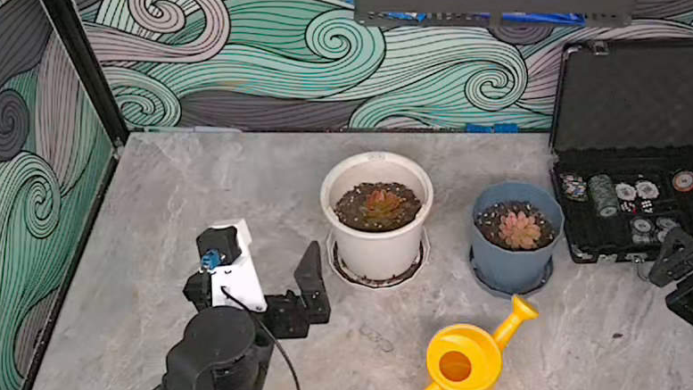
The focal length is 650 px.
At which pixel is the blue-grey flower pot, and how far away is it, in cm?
(517, 272), 96.8 cm
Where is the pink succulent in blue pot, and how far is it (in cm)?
(518, 230), 95.8 cm
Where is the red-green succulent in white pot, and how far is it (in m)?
(370, 206), 0.979 m
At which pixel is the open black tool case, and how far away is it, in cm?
(639, 127), 112.3 cm
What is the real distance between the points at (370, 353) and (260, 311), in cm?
35.1
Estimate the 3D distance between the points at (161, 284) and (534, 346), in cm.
58.3
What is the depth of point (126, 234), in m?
1.081
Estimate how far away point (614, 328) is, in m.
0.957
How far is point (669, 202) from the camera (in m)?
1.110
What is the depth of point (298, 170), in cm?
117.2
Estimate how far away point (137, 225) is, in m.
1.093
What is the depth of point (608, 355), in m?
0.943
